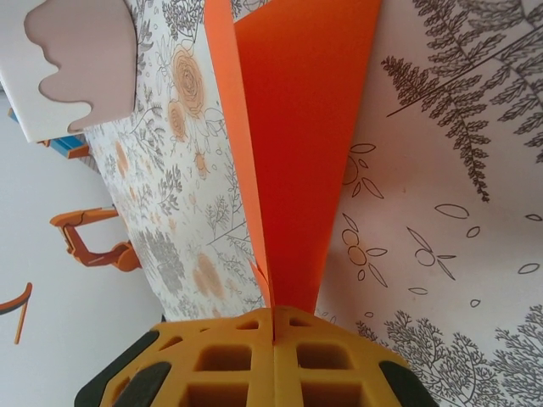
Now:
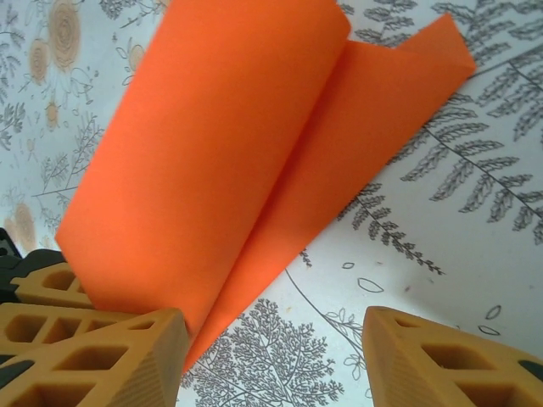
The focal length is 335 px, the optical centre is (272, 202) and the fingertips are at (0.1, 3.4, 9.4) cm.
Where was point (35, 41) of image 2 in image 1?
[169, 104]
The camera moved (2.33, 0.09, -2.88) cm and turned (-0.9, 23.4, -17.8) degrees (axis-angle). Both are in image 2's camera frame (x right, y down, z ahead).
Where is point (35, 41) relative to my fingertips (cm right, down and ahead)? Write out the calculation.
In image 1: (169, 104)
Lens distortion: small
Without the rotation = (169, 104) rotated by (0.9, -23.4, 17.8) degrees = (37, 18)
Disparity in y = 18 - 41 = -23 px
Pixels from centre = 18 - 202 = -184 px
Depth = (focal length * move down - pixels from centre * move ahead) / disparity = (335 * 0.09 - (-184) * (-2.88)) / (-23) = (30.15 - 529.92) / (-23) = -499.77 / (-23) = 21.7 cm
Right of the camera: about -15.5 cm
Down from the camera: about -10.6 cm
Offset = (right, down, depth) - fingertips = (-15.5, -10.6, 21.7) - (0.1, 3.4, 9.4) = (-15.6, -14.0, 12.3) cm
Would closing now pinch that exact spot? no
